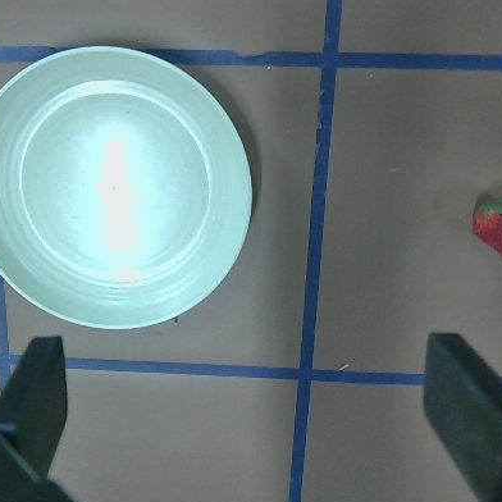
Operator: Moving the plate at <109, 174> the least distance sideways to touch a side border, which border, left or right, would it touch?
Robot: left
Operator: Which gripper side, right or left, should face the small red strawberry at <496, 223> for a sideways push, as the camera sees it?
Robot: right
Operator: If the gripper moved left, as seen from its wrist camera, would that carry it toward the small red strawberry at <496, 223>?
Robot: no
